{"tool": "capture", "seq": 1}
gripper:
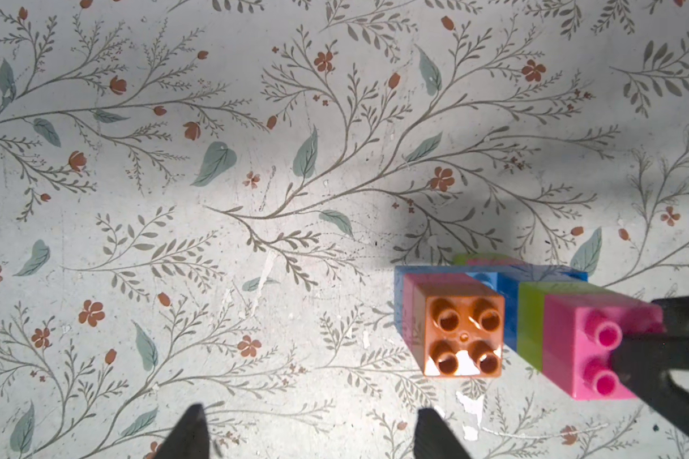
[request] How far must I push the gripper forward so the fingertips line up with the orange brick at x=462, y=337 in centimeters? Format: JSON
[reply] {"value_cm": 5.3}
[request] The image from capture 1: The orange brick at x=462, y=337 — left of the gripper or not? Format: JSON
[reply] {"value": false}
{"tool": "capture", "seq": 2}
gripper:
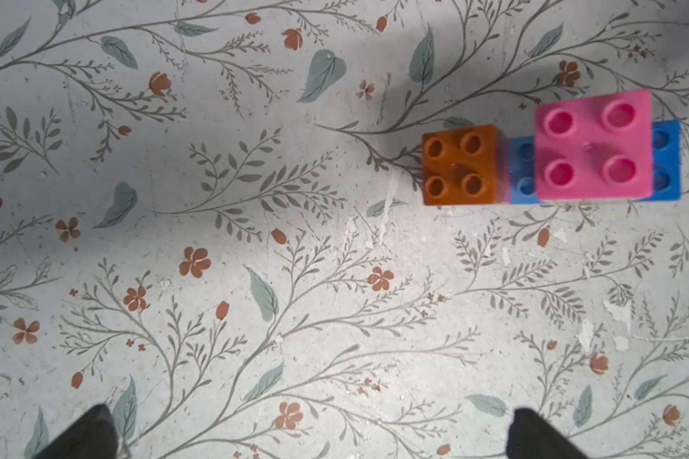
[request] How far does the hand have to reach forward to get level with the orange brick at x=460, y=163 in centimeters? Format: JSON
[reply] {"value_cm": 10.1}
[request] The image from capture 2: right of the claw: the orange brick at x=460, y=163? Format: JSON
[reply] {"value": true}
